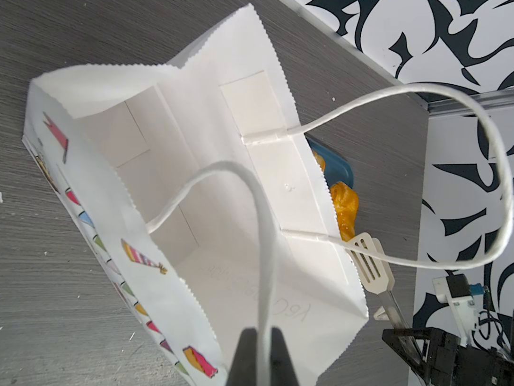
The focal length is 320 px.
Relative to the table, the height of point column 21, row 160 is 0.0cm.
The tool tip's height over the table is 32.8cm.
